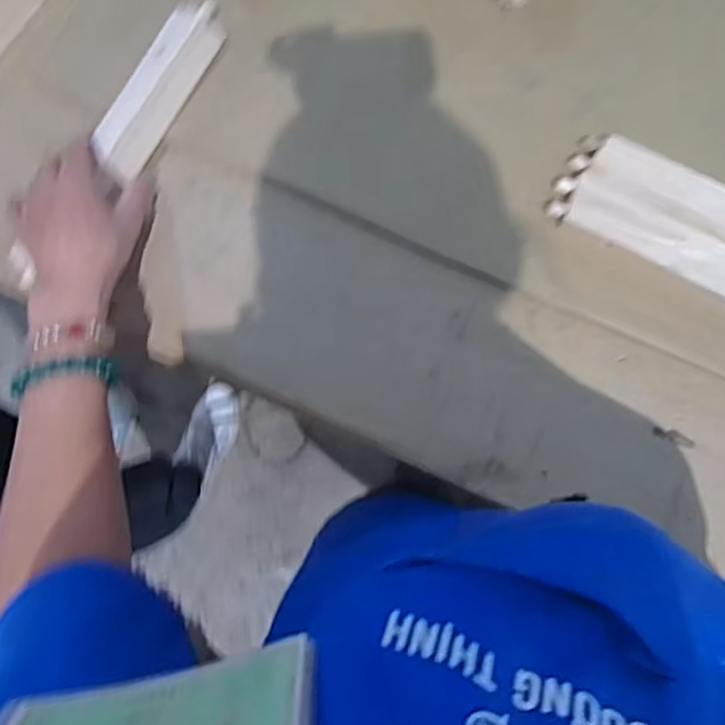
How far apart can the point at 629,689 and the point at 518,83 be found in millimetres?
450

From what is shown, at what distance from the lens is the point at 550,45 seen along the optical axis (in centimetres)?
48.7

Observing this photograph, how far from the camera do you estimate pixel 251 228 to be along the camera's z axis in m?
0.50

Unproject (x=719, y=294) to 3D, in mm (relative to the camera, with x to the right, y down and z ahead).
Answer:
(268, -53, 437)

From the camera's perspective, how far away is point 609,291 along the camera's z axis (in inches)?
18.15

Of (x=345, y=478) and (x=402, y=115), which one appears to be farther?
(x=345, y=478)

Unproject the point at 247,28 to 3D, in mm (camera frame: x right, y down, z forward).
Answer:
(-100, -290, 489)

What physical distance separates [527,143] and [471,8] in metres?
0.14

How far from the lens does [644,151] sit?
0.44 m

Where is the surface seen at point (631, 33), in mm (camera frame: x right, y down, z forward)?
(233, -283, 468)

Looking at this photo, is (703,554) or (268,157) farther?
(268,157)

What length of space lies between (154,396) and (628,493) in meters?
1.01

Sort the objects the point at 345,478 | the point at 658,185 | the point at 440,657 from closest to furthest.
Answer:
the point at 440,657, the point at 658,185, the point at 345,478

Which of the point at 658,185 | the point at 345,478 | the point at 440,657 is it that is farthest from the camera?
the point at 345,478

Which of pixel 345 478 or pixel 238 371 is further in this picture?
pixel 345 478

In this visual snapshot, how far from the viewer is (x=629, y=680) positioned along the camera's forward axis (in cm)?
19.8

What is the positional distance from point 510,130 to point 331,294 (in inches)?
8.10

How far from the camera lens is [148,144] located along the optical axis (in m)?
0.49

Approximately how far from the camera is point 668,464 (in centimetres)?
45.7

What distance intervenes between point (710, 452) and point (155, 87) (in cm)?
52.0

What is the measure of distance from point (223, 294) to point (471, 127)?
249mm

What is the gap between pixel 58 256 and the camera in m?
0.41

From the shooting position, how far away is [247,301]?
1.609 feet
